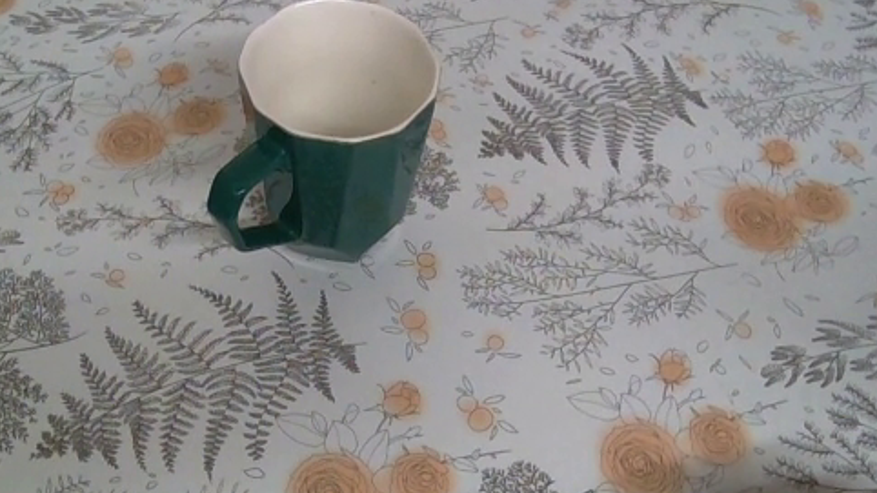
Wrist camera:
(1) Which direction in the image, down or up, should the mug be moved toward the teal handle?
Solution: down
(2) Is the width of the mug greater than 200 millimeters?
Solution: No
